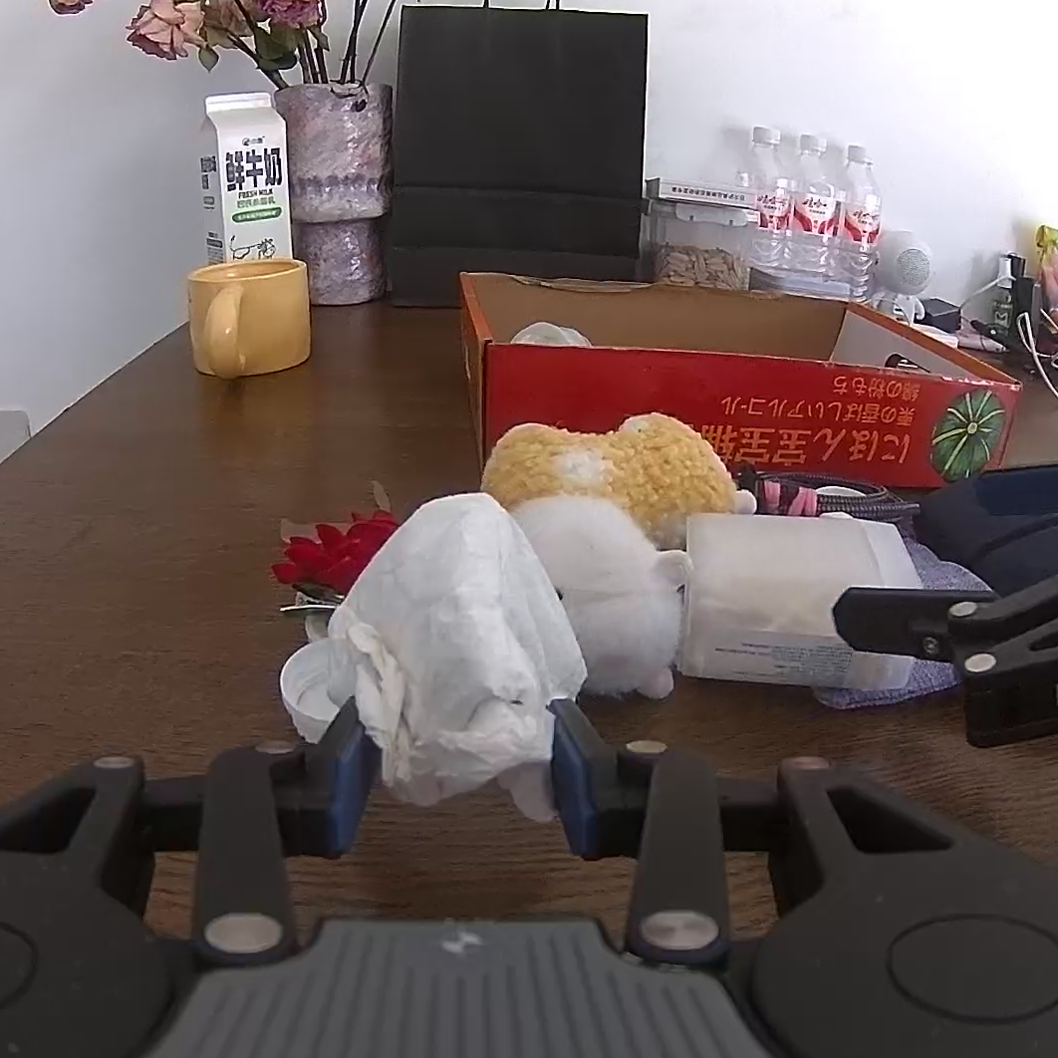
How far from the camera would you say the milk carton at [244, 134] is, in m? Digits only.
0.617
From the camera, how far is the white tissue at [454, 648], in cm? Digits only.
12.6
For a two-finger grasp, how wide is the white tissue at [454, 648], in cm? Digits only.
5.0
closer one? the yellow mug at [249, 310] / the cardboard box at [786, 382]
cardboard box
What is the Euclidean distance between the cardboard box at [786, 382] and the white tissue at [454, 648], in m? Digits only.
0.285
